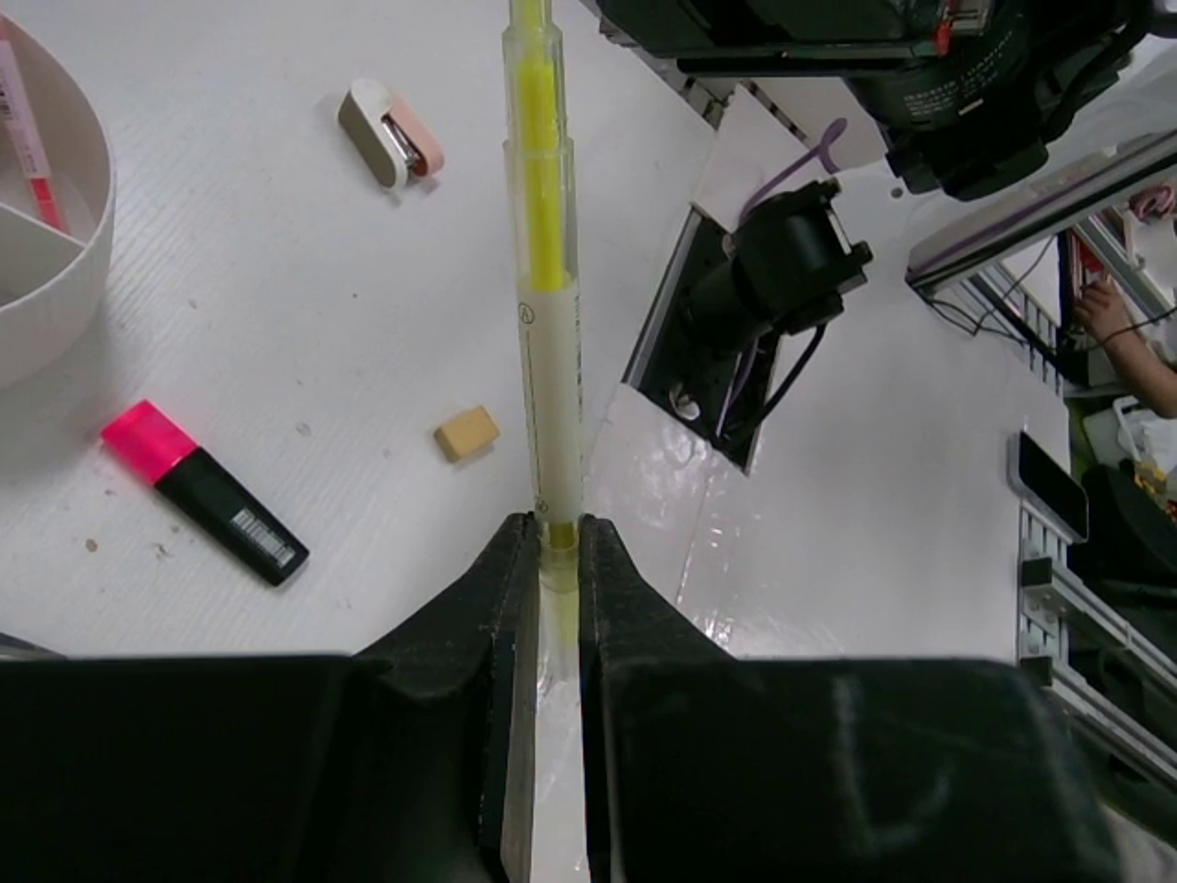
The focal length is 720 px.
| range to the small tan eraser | 423 mm |
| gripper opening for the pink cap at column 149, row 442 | 31 mm |
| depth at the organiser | 267 mm |
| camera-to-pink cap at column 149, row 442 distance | 324 mm |
